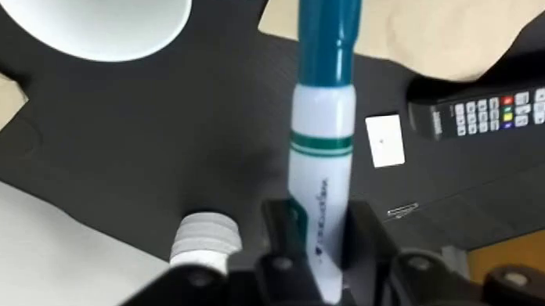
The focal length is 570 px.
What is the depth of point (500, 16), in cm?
37.7
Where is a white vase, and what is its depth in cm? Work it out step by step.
Location: (207, 237)
Endpoints: (175, 236), (241, 246)
Apparent size = sqrt((241 - 175)^2 + (246 - 236)^2) = 67 px
Physical size ≈ 7.3 cm
Distance = focal length * physical size / apparent size = 570 * 7.3 / 67 = 62.1 cm
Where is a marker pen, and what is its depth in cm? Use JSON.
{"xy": [323, 120], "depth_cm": 15.2}
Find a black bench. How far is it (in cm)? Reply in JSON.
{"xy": [144, 135], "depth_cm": 51.1}
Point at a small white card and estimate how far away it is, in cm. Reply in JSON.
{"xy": [384, 142], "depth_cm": 49.7}
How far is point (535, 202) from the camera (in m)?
0.565
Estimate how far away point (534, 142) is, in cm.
48.6
